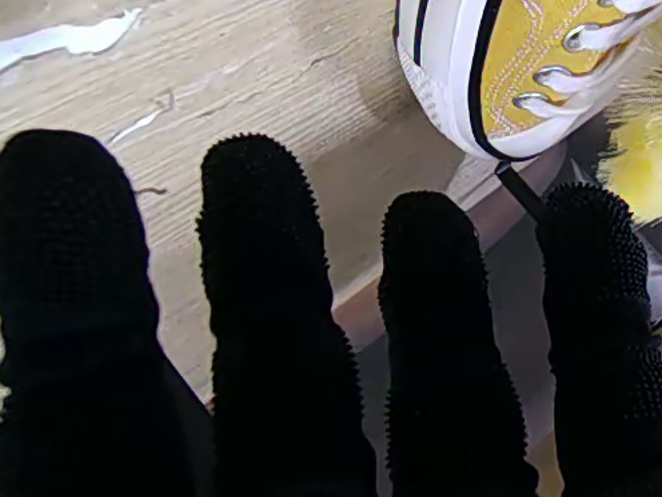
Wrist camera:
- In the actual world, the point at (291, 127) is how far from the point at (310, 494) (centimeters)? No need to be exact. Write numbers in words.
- Seventeen centimetres.
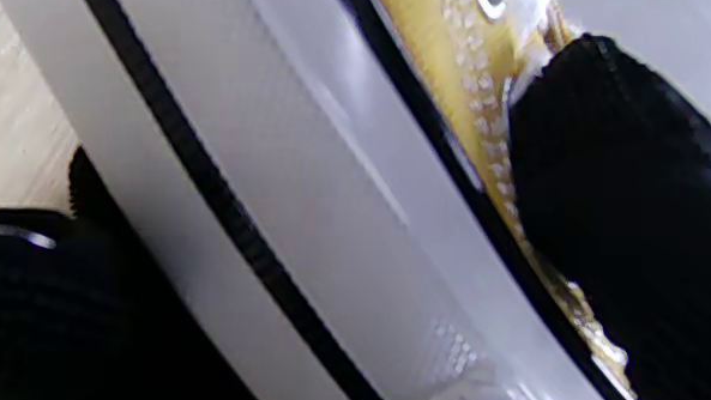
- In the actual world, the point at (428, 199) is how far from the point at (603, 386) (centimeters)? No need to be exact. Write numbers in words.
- Three centimetres.
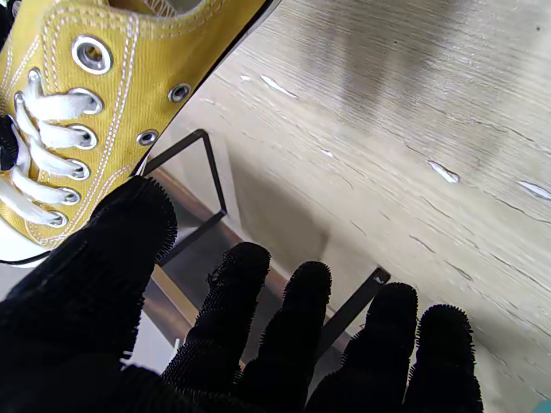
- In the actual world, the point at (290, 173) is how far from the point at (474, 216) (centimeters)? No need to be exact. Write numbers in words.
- Seventeen centimetres.
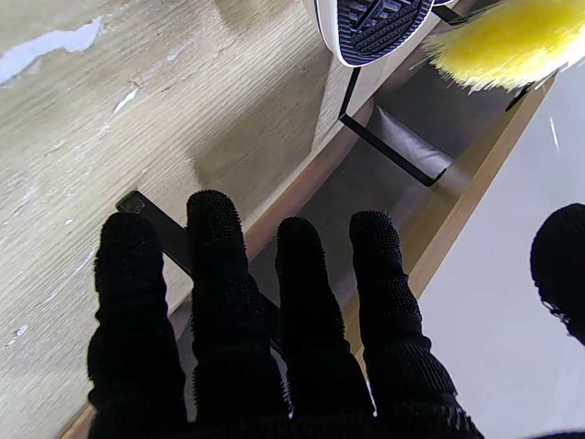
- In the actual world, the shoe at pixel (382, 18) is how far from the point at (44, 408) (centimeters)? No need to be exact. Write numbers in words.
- Thirty-nine centimetres.
